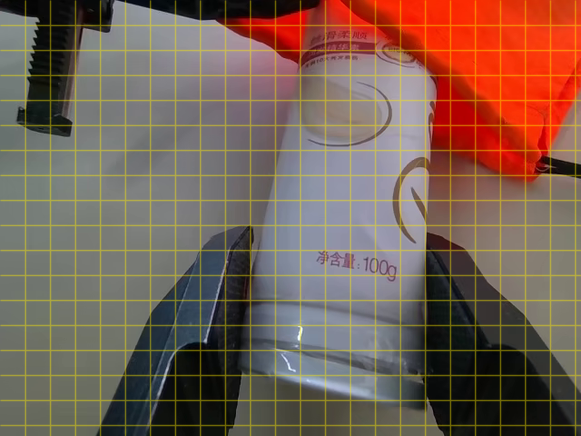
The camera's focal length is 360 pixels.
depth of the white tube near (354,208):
8 cm
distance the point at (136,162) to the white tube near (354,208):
10 cm
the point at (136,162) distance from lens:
14 cm
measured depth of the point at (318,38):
11 cm
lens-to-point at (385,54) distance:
10 cm
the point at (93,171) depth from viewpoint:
14 cm
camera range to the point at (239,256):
8 cm
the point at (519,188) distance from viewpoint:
12 cm
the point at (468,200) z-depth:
12 cm
